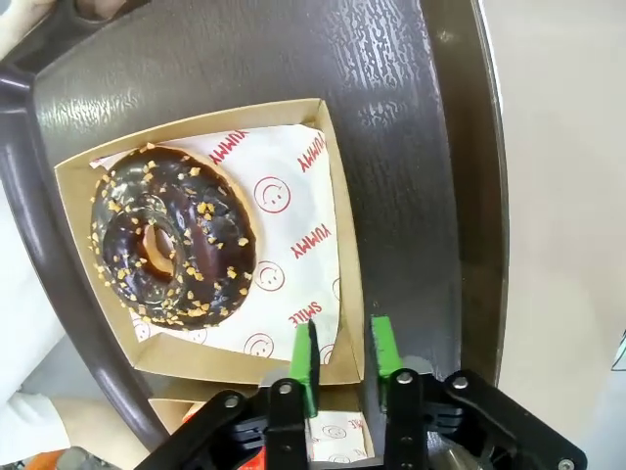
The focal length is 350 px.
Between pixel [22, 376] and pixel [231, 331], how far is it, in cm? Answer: 44.6 cm
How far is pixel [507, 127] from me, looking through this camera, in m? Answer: 0.330 m
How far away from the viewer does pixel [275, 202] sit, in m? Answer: 0.145 m
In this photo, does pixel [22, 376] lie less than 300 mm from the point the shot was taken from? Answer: no
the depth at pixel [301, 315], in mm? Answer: 161 mm
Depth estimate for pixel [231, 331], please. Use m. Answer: 0.174 m
